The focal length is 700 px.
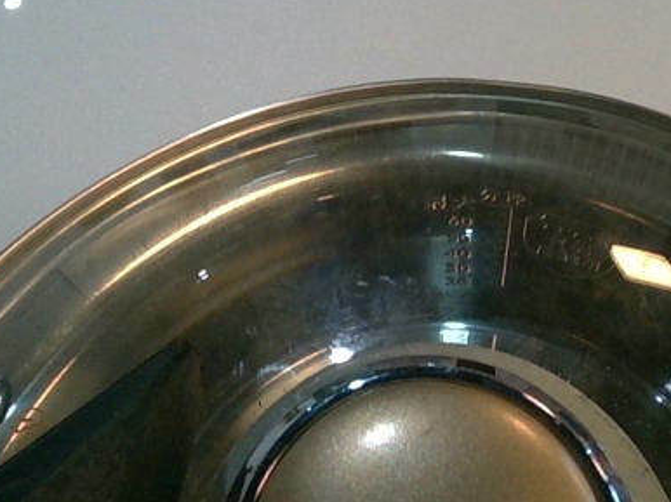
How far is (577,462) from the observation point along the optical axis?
80mm

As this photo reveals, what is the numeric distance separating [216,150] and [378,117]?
42 millimetres

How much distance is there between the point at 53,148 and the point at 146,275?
0.835ft

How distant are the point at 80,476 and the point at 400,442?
0.116ft

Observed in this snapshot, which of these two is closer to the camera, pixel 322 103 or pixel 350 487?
pixel 350 487

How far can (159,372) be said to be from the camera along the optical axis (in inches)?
3.65

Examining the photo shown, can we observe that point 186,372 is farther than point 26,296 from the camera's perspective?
No

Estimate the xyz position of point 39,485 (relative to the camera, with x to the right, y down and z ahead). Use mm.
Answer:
(-30, 24, 75)

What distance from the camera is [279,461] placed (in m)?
0.087

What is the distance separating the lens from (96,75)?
423 millimetres

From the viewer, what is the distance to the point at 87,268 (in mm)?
168

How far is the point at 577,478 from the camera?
0.079 m

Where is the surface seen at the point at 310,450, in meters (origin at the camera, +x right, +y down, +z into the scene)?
(-0.003, 0.024, 0.087)

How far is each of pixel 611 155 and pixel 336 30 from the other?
277mm

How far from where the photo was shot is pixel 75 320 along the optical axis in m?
0.165

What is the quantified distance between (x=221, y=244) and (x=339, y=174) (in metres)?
0.035

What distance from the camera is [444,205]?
0.599 feet

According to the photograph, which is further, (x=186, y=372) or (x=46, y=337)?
(x=46, y=337)

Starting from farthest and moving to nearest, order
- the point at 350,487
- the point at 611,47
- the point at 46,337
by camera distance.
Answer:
the point at 611,47, the point at 46,337, the point at 350,487

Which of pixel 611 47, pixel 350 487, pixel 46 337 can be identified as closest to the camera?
pixel 350 487

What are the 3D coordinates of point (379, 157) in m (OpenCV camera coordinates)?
(0.012, -0.025, 0.182)

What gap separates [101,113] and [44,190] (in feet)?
0.184

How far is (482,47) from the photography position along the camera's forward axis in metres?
0.395
